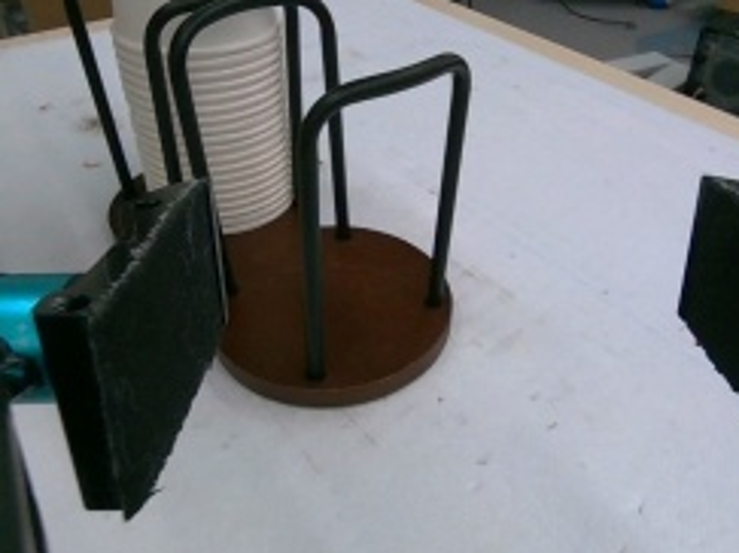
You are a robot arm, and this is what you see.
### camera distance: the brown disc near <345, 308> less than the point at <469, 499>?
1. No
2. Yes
1

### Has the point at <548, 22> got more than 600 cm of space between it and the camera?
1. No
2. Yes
1

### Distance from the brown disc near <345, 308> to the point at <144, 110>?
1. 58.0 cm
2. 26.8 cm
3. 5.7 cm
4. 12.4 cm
4

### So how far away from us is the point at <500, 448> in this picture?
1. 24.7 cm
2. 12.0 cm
1

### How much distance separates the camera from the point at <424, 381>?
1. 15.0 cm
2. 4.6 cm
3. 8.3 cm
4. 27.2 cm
4

